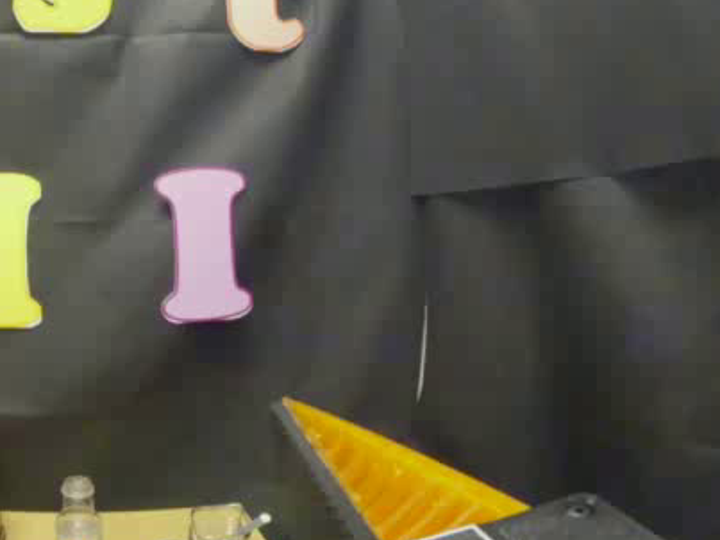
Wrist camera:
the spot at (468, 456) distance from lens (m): 1.232
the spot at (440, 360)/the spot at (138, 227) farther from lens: spot at (440, 360)
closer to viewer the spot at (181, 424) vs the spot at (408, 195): spot at (181, 424)
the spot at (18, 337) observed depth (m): 0.861
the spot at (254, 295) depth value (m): 1.104
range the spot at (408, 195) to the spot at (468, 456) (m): 0.672
